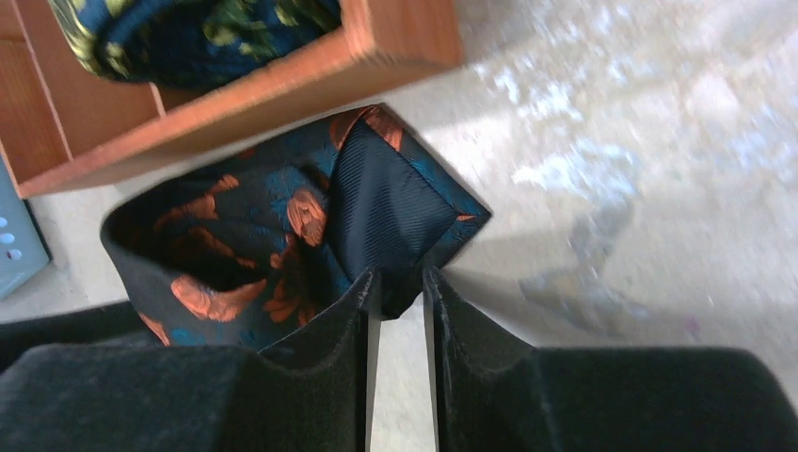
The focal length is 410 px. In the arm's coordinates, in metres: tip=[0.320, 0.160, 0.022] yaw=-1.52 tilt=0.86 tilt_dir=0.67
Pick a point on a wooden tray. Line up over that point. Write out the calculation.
Wooden tray: at (92, 131)
Where the gripper would land: (403, 274)
Offset right in the image ≈ -0.147 m
Offset up in the image ≈ 0.052 m
Image right, in the arm's axes = (cos(yaw), sin(yaw)) = (cos(-1.52), sin(-1.52)) = (0.051, -0.999)
Image up, in the arm's axes = (-sin(yaw), cos(yaw)) = (0.999, 0.051)
Move = offset right × image right + offset up × image up = -0.147 × (0.051, -0.999) + 0.052 × (0.999, 0.051) = (0.044, 0.150) m
Goal = tip + move = (0.320, 0.160) + (0.044, 0.150) = (0.364, 0.310) m
Length of the move = √(0.044² + 0.150²) = 0.156 m
Already lined up (within 0.02 m)? 0.156 ≥ 0.02, so no
